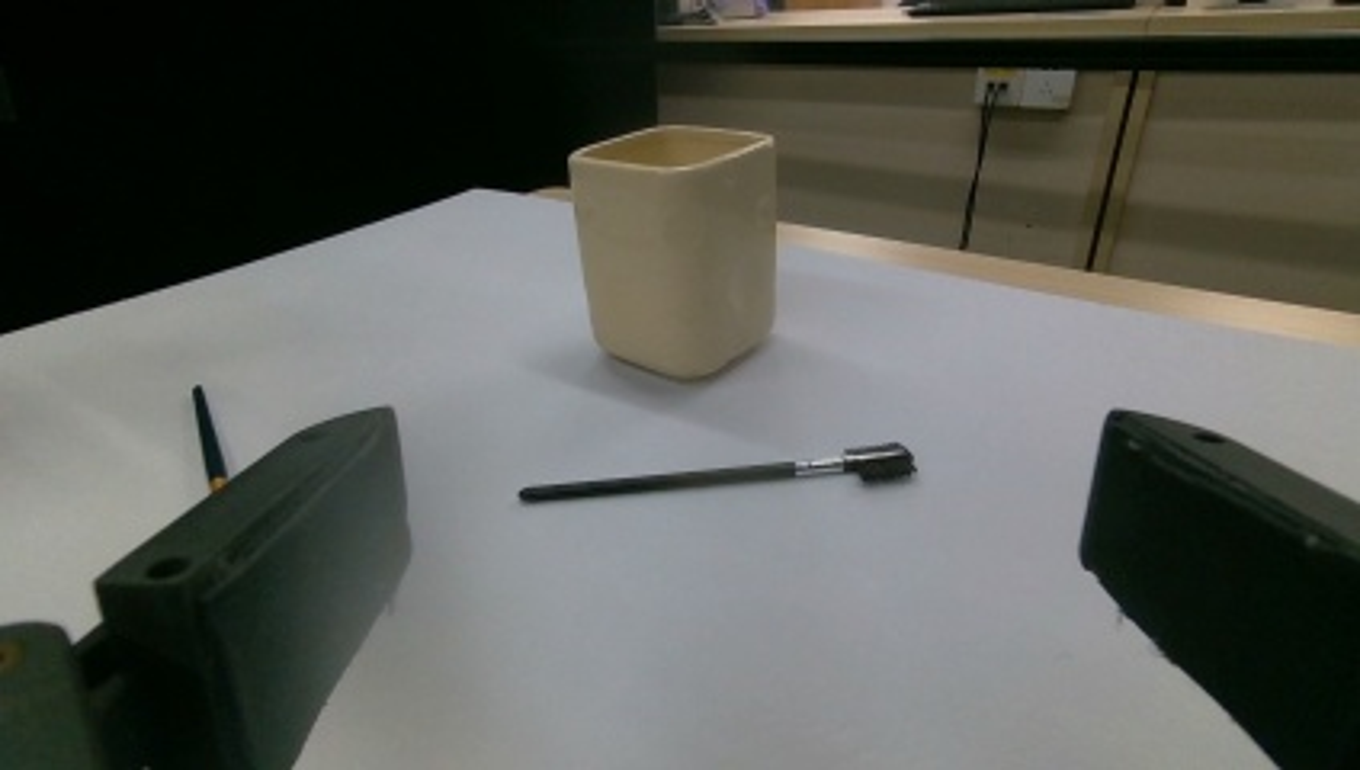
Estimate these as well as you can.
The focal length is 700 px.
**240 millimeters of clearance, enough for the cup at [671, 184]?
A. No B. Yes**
B.

